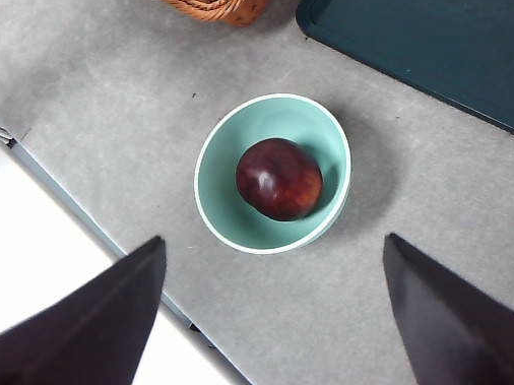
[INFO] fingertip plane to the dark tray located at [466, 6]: 28.2 centimeters
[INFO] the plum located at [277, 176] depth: 32.1 centimeters
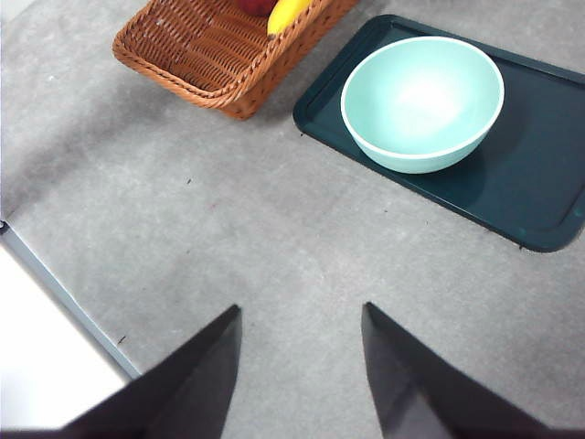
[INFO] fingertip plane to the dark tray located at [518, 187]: 20.6 centimeters
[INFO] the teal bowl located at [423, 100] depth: 37.2 centimeters
